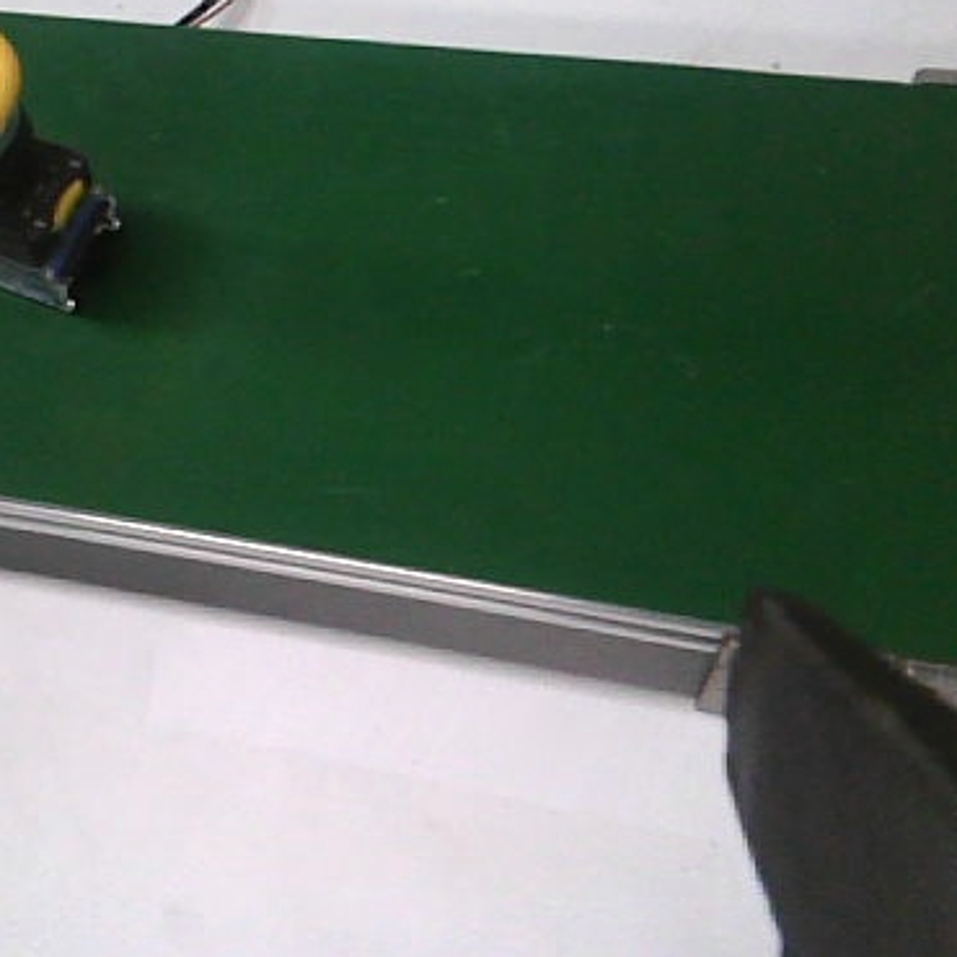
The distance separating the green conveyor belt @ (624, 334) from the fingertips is 0.205 m.
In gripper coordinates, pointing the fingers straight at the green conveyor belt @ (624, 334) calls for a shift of 0.069 m right and 0.033 m down.
